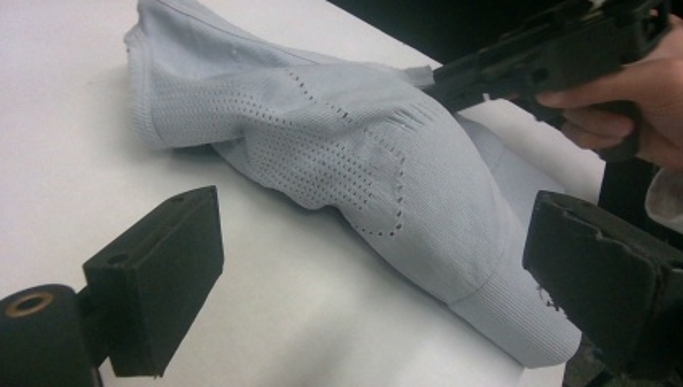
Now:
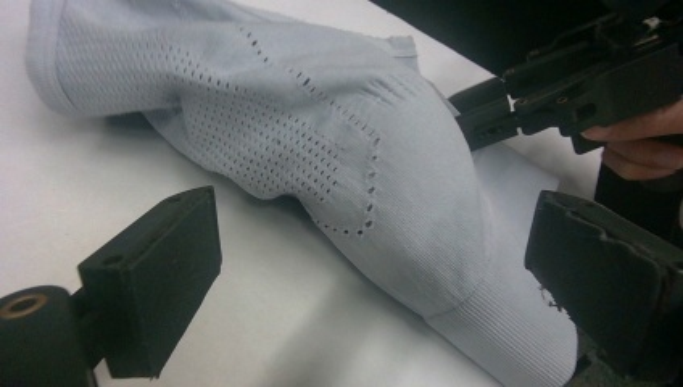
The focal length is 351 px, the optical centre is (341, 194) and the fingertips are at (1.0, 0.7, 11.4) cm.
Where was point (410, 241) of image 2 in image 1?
[433, 239]
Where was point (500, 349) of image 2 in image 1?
[514, 328]
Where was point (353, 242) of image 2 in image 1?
[386, 242]
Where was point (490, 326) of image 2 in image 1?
[503, 309]
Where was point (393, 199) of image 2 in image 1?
[418, 206]
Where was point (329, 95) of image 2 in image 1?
[363, 124]
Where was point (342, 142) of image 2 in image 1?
[374, 162]
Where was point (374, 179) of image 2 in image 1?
[402, 191]
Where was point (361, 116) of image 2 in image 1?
[389, 140]
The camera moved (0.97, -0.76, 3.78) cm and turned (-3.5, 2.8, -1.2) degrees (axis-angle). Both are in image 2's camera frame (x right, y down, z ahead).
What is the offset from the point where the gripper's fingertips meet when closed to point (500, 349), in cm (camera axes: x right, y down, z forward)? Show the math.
Match in image 1: (514, 328)
Lens distortion: small
Corrected for the turn = (514, 328) rotated by (3.5, -2.8, 1.2) degrees = (487, 305)
Shift in y = 305 - 349 = -44 px
Pixels from centre = 305 - 194 = 111 px
Depth = (focal length * move down - pixels from centre * move ahead) / shift = (351 * (-0.76) - 111 * 3.78) / (-44) = (-266.76 - 419.58) / (-44) = -686.34 / (-44) = 15.6 cm
Right of the camera = (x - centre x) * depth / focal length = (500 - 341) * 15.6 / 351 = 7.1 cm
Down from the camera = (y - centre y) * depth / focal length = (349 - 194) * 15.6 / 351 = 6.9 cm
From the fingertips = (right, down, depth) - fingertips = (7.1, 6.9, 15.6) - (1.0, 0.7, 11.4) = (6.1, 6.2, 4.2) cm
Between the fingers? no
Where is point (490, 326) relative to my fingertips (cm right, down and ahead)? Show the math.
Match in image 1: (503, 309)
Lens distortion: small
Corrected for the turn = (503, 309) rotated by (3.5, -2.8, 1.2) degrees = (478, 287)
Shift in y = 287 - 326 = -39 px
Pixels from centre = 287 - 194 = 93 px
Depth = (focal length * move down - pixels from centre * move ahead) / shift = (351 * (-0.76) - 93 * 3.78) / (-39) = (-266.76 - 351.54) / (-39) = -618.3 / (-39) = 15.9 cm
Right of the camera = (x - centre x) * depth / focal length = (490 - 341) * 15.9 / 351 = 6.7 cm
Down from the camera = (y - centre y) * depth / focal length = (326 - 194) * 15.9 / 351 = 6.0 cm
From the fingertips = (right, down, depth) - fingertips = (6.7, 6.0, 15.9) - (1.0, 0.7, 11.4) = (5.7, 5.3, 4.5) cm
Between the fingers? no
